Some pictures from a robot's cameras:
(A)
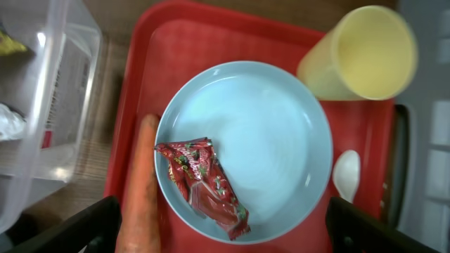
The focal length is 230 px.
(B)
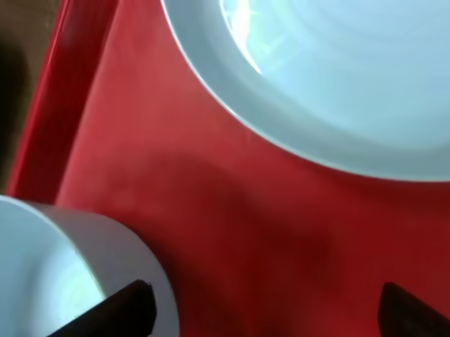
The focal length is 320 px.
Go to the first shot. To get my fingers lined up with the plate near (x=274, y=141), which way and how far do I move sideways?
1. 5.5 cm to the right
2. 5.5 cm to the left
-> 1
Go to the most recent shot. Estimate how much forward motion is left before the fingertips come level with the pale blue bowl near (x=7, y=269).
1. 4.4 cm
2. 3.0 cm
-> 1
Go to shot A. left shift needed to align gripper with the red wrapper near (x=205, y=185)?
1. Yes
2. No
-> 1
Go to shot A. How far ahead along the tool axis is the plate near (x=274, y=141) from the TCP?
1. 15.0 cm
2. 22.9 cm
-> 1
